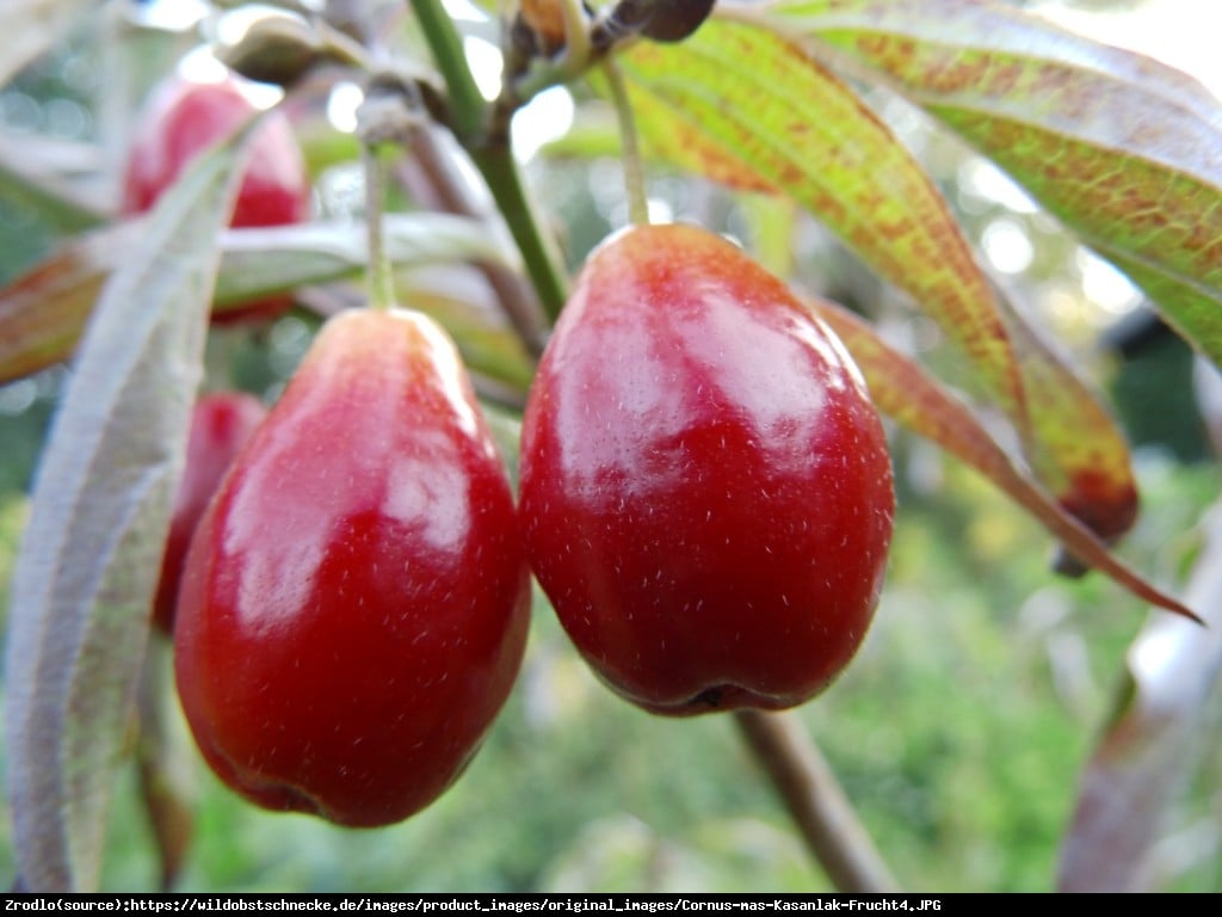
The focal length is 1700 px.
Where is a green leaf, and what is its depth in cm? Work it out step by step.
Position in the image: (821, 167)
Opposite edges: (642, 43), (1023, 399)
Apparent size = sqrt((1023 - 642)^2 + (399 - 43)^2) = 521 px
Physical size ≈ 2.8 cm
Distance = focal length * physical size / apparent size = 1700 * 2.8 / 521 = 9.1 cm
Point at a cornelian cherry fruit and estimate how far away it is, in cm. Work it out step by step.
Position in the image: (355, 584)
Opposite edges: (314, 812), (402, 313)
Apparent size = sqrt((402 - 314)^2 + (812 - 313)^2) = 507 px
Physical size ≈ 2.4 cm
Distance = focal length * physical size / apparent size = 1700 * 2.4 / 507 = 8.0 cm
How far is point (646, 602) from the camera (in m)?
0.076
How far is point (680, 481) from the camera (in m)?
0.075
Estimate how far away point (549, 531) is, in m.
0.078
